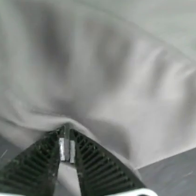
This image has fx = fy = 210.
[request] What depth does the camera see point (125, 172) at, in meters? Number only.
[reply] 0.09
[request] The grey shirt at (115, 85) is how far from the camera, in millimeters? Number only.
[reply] 125
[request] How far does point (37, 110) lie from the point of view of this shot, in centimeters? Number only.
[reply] 13
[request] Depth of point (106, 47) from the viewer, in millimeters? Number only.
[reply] 119
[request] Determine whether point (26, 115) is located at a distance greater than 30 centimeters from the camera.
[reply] no
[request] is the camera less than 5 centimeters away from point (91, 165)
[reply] no
